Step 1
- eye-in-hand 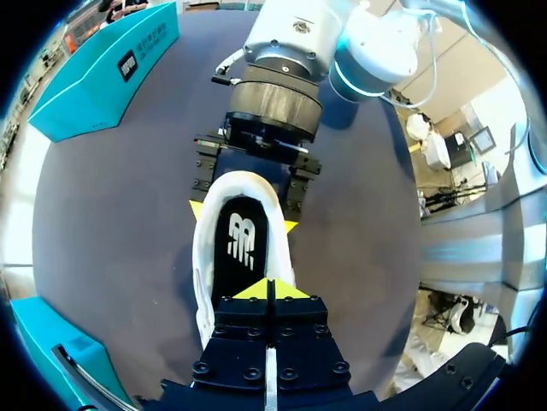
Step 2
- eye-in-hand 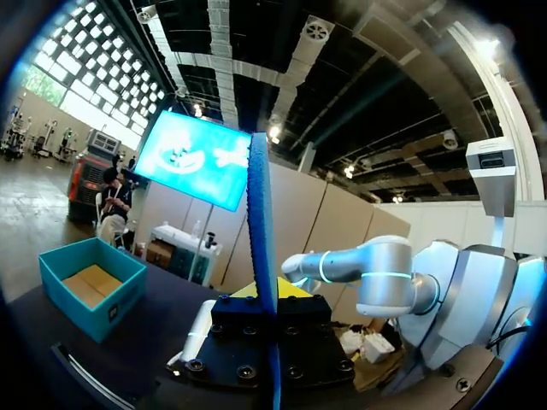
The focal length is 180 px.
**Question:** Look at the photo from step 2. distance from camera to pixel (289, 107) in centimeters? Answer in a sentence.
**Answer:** The distance from the camera to pixel (289, 107) is 509.5 centimetres.

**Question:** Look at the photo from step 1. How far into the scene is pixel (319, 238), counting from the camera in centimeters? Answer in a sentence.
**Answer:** In camera coordinates, pixel (319, 238) has a depth of 25.2 centimetres.

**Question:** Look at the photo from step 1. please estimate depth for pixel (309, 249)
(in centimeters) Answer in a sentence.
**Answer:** The range from the camera to pixel (309, 249) is 24.7 centimetres.

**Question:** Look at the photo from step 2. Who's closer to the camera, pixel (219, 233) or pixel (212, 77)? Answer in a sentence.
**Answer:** Between pixel (219, 233) and pixel (212, 77), the one that comes first in depth is pixel (219, 233).

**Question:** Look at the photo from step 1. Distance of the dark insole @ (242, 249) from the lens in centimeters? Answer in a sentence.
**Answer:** The distance between the lens and the dark insole @ (242, 249) is 19.2 centimetres.

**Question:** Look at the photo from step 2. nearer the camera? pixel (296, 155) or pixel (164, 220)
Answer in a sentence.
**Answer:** Comparing how far pixel (296, 155) and pixel (164, 220) are from the camera, the nearer is pixel (164, 220).

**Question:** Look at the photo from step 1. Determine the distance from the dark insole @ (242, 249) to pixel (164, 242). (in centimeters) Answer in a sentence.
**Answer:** The distance of the dark insole @ (242, 249) from pixel (164, 242) is about 11.4 centimetres.

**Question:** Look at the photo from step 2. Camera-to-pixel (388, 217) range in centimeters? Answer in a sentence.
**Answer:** As far as I can tell, pixel (388, 217) is 219.1 centimetres from the camera.

